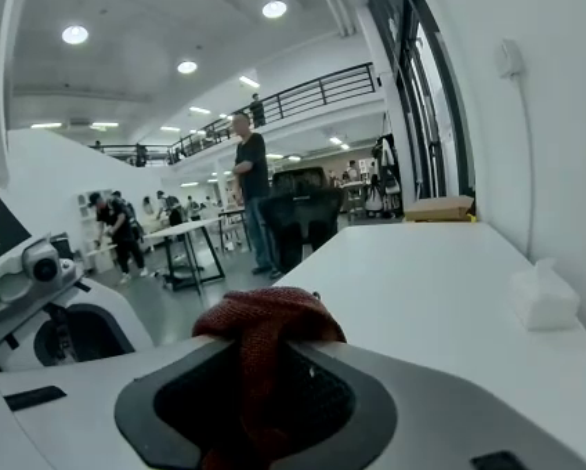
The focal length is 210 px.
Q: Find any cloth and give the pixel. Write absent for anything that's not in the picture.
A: 257,324
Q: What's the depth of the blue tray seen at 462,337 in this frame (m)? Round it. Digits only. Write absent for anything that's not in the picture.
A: absent
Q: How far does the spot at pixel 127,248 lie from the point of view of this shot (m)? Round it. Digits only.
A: 3.03
